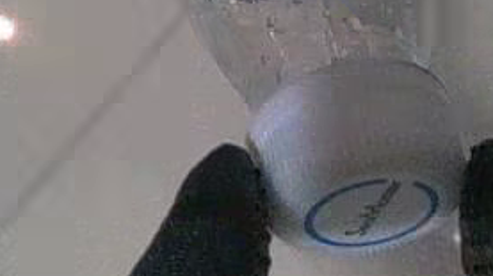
If the camera pans steadily, which direction, left or right, makes the white cap @ [360, 150] drop out of view soonest?
left

Assuming x increases rightward, does the white cap @ [360, 150] have a larger x-coordinate than the image's centre pixel?
yes

